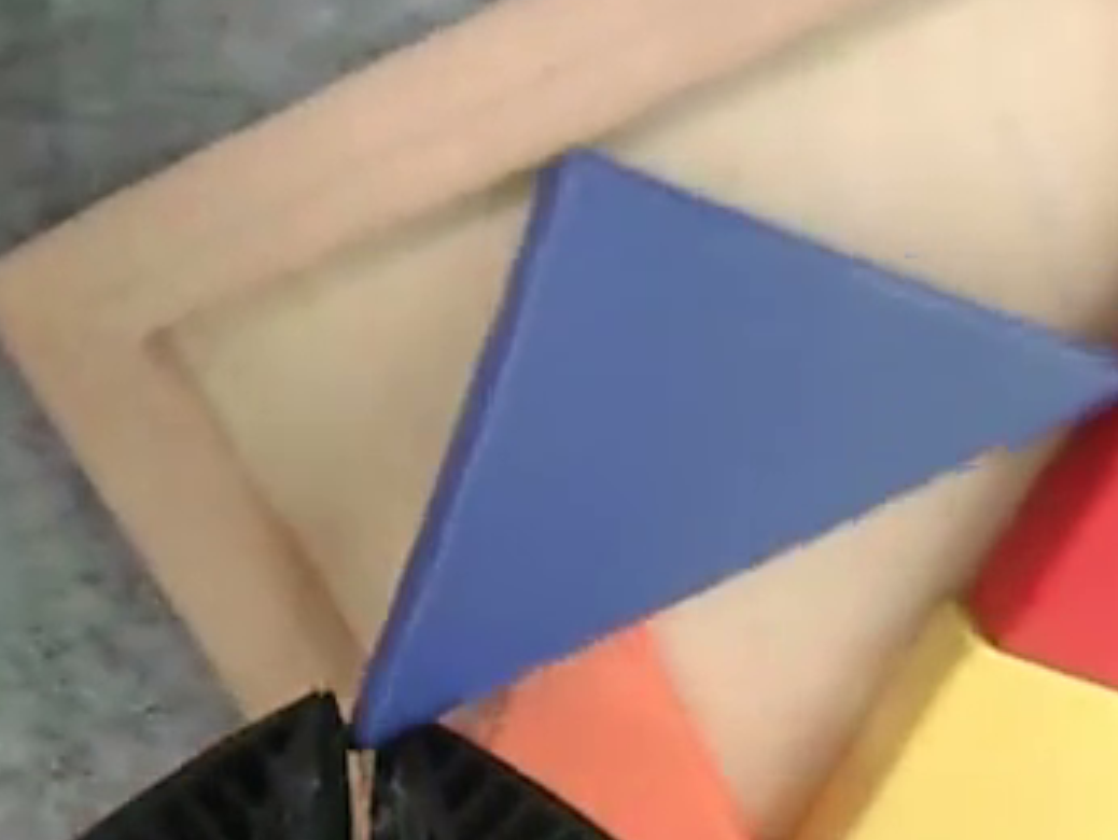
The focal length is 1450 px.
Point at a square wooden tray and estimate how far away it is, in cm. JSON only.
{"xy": [974, 40], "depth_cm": 11.2}
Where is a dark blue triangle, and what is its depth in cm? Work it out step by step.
Location: (702, 389)
Endpoints: (563, 159), (751, 563)
Apparent size = √((751 − 563)² + (563 − 159)²) = 446 px
Physical size ≈ 3.7 cm
Distance = focal length × physical size / apparent size = 1450 × 3.7 / 446 = 12.0 cm
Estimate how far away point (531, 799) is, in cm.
11.4
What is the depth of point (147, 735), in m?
0.14
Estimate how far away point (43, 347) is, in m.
0.12
